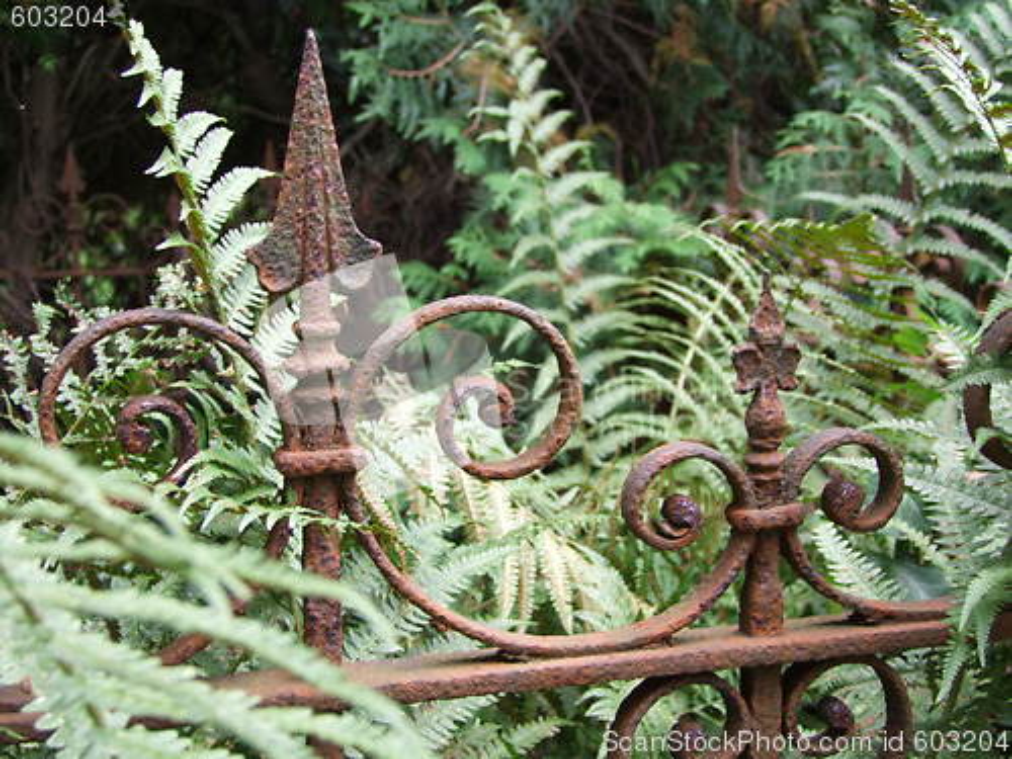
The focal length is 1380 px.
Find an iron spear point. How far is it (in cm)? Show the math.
Position in the image: (312, 197)
Edge pixels: (310, 280), (314, 35)
Span in pixels = √((314 - 310)² + (280 - 35)²) = 245 px
Actual span ≈ 12.9 cm
Depth = focal length · actual span / span in pixels = 1380 · 12.9 / 245 = 72.7 cm
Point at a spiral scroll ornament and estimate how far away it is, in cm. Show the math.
Position in the image: (533, 458)
Edge pixels: (367, 353), (711, 604)
Span in pixels = √((711 - 367)² + (604 - 353)²) = 426 px
Actual span ≈ 23.4 cm
Depth = focal length · actual span / span in pixels = 1380 · 23.4 / 426 = 75.8 cm
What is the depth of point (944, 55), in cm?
80.3
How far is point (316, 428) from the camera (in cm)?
73.2
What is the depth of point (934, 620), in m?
0.831
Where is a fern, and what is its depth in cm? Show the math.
Position in the image: (199, 183)
Edge pixels: (134, 21), (247, 328)
Span in pixels = √((247 - 134)² + (328 - 21)²) = 327 px
Actual span ≈ 18.2 cm
Depth = focal length · actual span / span in pixels = 1380 · 18.2 / 327 = 76.8 cm
